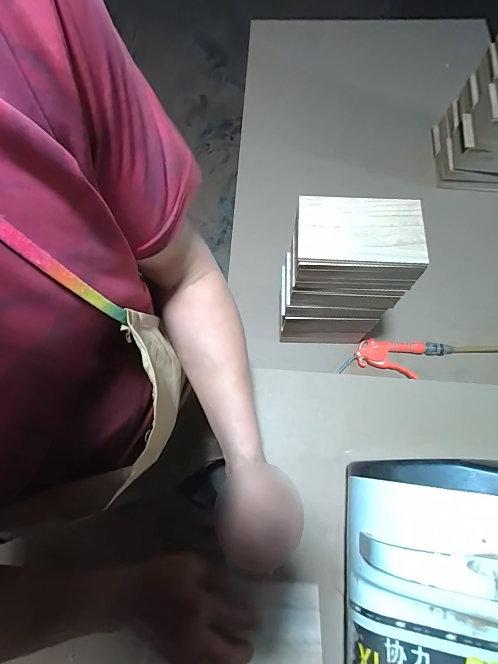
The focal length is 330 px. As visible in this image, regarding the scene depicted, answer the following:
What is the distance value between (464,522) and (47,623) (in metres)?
0.436

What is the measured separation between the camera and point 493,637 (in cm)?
31.7

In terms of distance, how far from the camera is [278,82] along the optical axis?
1.189 m

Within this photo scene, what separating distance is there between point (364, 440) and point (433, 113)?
41.43 inches

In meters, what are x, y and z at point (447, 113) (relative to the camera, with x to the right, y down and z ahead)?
(0.500, -0.547, 0.828)

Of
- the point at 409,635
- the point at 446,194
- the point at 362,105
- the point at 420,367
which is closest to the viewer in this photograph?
the point at 409,635

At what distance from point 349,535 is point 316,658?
0.158m

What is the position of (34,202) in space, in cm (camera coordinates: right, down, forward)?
(-10.2, -6.1, 15.5)

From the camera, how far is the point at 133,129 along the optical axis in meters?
0.203

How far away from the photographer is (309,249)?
41.3 centimetres

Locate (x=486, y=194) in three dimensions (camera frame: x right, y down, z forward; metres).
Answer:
(0.597, -0.344, 0.827)

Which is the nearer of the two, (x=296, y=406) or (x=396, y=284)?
(x=396, y=284)

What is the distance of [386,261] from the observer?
16.10 inches

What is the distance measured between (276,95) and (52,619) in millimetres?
1455

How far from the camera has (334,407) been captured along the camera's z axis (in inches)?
19.80

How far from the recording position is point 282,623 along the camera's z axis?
0.407 metres

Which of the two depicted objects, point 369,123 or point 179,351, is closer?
point 179,351

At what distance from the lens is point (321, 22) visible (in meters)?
1.079

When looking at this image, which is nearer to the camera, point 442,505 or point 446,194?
point 442,505

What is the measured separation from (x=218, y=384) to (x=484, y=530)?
29.8cm

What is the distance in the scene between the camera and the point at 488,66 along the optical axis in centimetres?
75.1

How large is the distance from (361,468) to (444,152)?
33.02 inches

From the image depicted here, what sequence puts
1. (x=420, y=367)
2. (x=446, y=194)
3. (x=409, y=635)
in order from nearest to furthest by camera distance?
(x=409, y=635), (x=420, y=367), (x=446, y=194)
